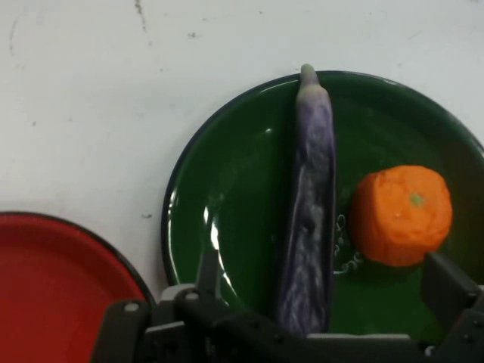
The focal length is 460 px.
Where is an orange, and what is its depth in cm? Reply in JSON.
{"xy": [400, 215], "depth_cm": 25.8}
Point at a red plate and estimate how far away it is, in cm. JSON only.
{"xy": [52, 295], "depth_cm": 31.0}
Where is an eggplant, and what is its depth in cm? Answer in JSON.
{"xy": [310, 220], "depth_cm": 28.6}
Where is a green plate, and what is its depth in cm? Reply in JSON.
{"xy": [226, 197], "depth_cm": 33.2}
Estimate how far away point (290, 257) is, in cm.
28.2
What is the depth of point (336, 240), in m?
0.316
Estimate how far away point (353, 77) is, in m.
0.337
